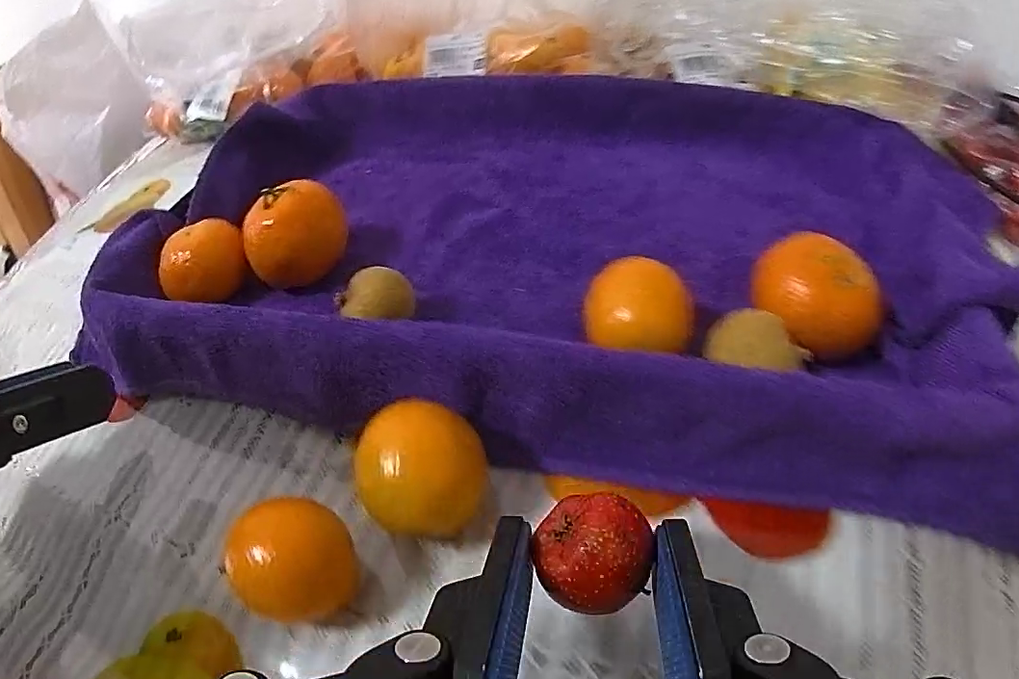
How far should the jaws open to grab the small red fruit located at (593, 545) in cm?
2.3 centimeters
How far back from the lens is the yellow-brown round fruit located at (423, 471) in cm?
13.3 centimeters
